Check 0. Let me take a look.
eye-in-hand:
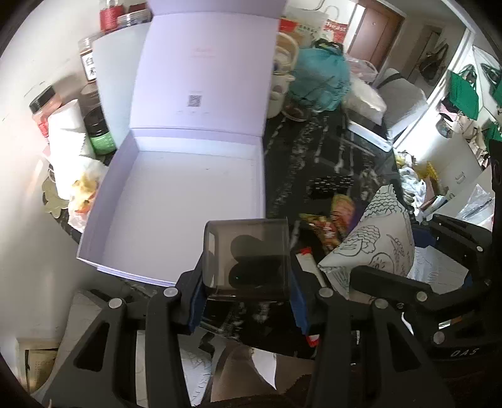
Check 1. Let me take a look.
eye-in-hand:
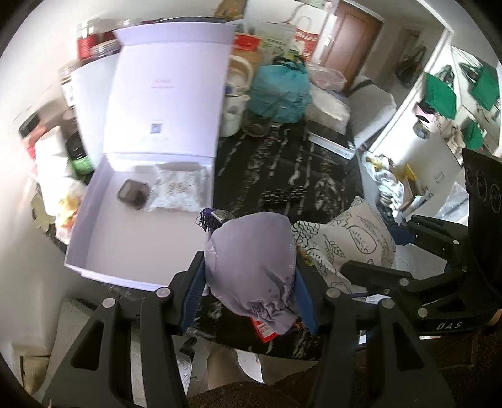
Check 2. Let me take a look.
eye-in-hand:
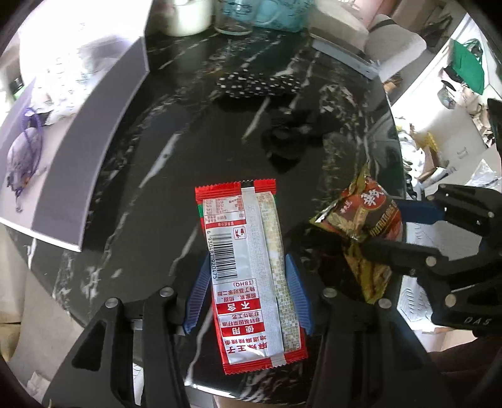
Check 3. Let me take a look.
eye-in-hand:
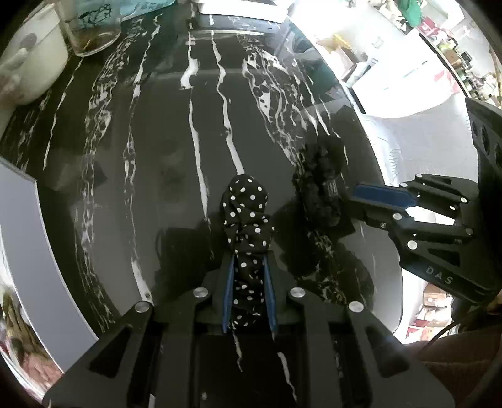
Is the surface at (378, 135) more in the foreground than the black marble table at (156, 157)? no
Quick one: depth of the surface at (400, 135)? 57.5 centimeters
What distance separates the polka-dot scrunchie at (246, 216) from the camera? 12.0 centimeters
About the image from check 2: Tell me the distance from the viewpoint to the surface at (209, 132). 16.6 centimeters
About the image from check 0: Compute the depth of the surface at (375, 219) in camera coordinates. 10.9 centimeters
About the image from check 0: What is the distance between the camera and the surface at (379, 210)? 11.4 centimeters
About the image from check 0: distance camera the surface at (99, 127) 24.6 centimeters
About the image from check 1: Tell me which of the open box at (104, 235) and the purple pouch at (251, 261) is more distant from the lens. the open box
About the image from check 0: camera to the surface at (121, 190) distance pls 26.6 centimeters
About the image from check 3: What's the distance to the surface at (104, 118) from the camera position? 12.4 centimeters
